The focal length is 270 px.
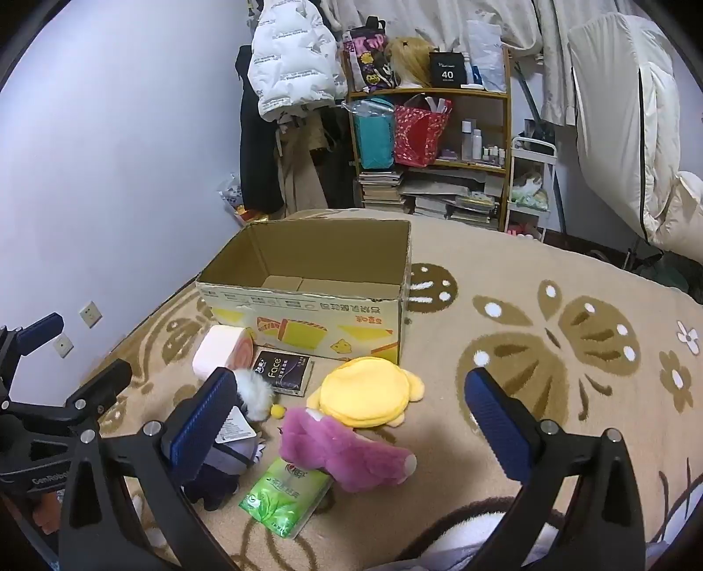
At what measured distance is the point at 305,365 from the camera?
0.977 ft

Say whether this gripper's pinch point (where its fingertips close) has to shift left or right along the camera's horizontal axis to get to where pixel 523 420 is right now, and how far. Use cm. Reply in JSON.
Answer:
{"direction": "right", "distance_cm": 5.1}

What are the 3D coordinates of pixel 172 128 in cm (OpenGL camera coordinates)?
(-80.0, 72.8, -85.4)

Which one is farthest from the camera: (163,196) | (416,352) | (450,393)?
(163,196)

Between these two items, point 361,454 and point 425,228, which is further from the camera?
point 425,228

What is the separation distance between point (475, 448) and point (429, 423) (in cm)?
5.6

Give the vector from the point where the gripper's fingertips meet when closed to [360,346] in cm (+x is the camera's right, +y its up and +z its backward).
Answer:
(1.0, -2.3, -16.0)

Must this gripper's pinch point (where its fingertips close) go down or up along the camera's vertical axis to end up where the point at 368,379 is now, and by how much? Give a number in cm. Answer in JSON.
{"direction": "down", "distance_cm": 4.9}

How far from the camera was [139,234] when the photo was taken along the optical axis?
899 mm

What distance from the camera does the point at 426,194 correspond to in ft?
3.748

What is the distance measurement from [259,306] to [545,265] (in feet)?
1.575

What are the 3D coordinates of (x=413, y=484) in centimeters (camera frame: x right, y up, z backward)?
(5.8, -17.8, -20.0)

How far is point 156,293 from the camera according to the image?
104.1cm

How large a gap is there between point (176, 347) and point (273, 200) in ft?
3.164

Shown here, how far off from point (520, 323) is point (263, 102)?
99.1cm

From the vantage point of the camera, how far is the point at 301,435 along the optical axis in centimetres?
19.4

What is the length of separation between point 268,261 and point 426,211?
953 millimetres

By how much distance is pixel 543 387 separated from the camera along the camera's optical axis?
24.4cm

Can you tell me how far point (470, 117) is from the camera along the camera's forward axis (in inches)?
38.61

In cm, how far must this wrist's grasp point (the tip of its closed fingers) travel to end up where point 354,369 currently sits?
14.5

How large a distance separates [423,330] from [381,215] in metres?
0.384

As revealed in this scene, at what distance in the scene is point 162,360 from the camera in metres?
0.354

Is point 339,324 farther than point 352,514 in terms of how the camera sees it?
Yes

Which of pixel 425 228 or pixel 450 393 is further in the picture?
pixel 425 228

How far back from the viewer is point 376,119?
3.080 feet

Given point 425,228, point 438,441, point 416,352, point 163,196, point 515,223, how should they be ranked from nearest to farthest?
point 438,441 < point 416,352 < point 425,228 < point 163,196 < point 515,223

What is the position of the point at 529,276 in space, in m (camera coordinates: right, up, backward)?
(0.304, 0.026, -0.391)
